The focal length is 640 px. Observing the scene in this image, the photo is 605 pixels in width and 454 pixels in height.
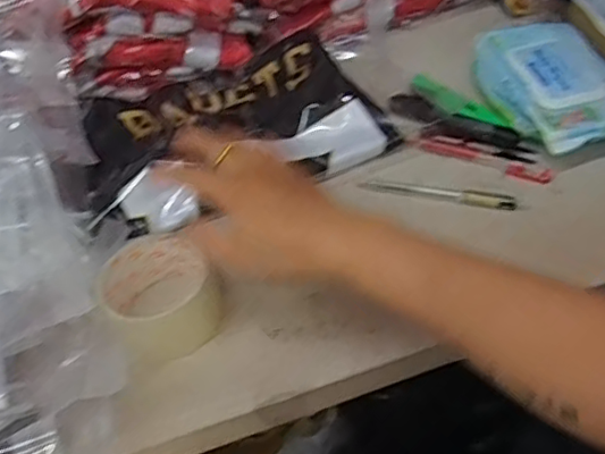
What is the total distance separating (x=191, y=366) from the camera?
46.7cm

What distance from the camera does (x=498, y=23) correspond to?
726 mm

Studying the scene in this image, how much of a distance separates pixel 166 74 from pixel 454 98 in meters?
0.304

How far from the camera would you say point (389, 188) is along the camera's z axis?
1.791 ft

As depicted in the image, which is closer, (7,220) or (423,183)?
(7,220)

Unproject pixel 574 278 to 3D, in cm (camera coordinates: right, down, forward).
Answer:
(20.7, 3.9, 48.8)

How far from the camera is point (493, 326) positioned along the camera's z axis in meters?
0.361

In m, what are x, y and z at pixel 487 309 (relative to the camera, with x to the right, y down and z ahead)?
(0.104, 0.046, 0.362)

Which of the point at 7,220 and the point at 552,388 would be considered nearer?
the point at 552,388

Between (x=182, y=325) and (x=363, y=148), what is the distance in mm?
224

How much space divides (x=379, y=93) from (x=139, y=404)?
41.4 centimetres

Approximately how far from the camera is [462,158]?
567mm

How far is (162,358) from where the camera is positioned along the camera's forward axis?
1.561 feet

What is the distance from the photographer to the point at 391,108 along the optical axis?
620 mm

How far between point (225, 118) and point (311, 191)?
0.210 metres

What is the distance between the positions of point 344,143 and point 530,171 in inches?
6.34

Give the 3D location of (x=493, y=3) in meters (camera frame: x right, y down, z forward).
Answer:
(0.218, -0.254, 0.731)

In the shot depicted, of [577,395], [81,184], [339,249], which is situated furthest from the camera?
[81,184]

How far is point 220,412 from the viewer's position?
17.16 inches

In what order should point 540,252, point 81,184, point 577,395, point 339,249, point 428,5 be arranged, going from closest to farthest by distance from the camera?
1. point 577,395
2. point 339,249
3. point 540,252
4. point 81,184
5. point 428,5

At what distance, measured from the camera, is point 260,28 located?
68.1 centimetres

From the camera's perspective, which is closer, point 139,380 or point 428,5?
point 139,380
